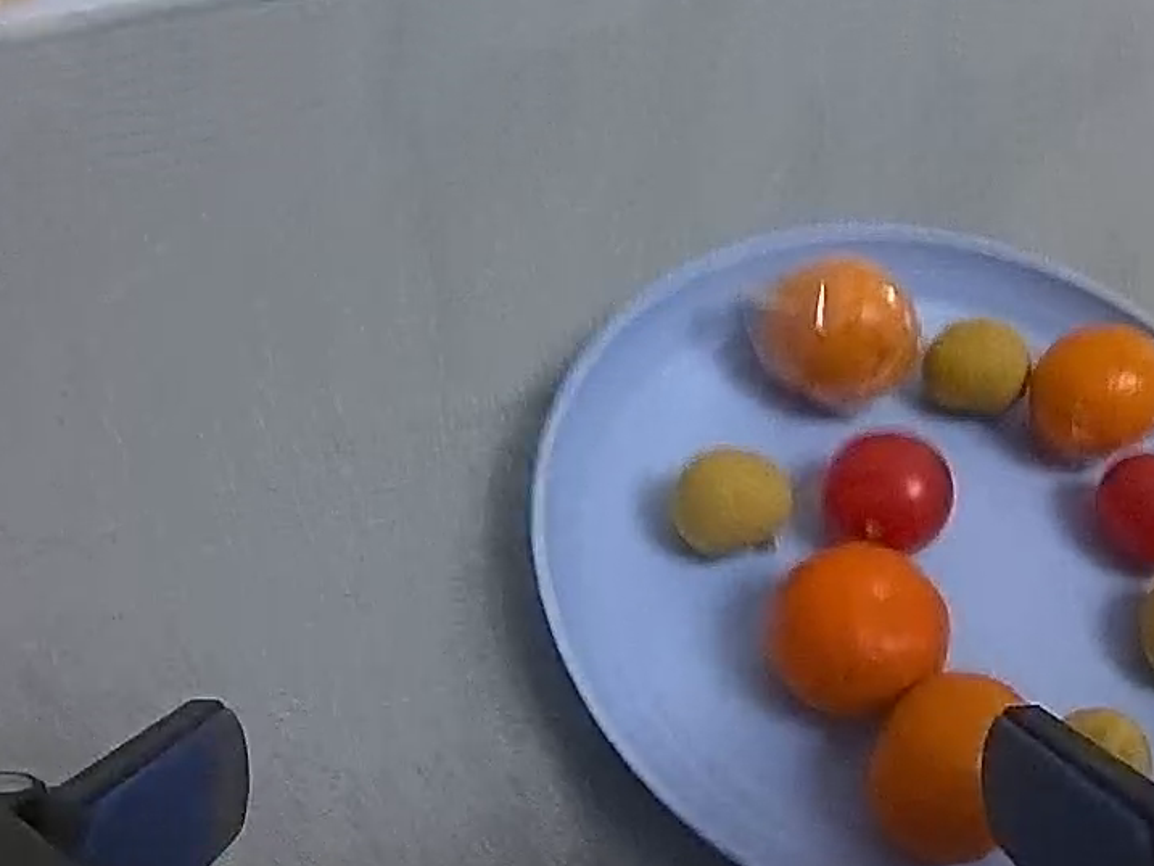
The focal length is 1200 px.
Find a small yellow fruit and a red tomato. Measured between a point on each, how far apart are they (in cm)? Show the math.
Small yellow fruit: pixel (729, 503), depth ≈ 26.7 cm
Red tomato: pixel (890, 488), depth ≈ 26.6 cm
Difference in the image plane ≈ 3.7 cm
Depth difference = 26.7 - 26.6 = 0.1 cm
Straight-line distance = √(difference in the image plane² + depth difference²) = √(3.7² + 0.1²) = 3.7 cm
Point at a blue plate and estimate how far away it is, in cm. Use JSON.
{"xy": [657, 633], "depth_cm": 26.3}
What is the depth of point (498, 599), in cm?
26.7
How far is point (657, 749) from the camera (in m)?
0.238
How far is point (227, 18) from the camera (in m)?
0.398
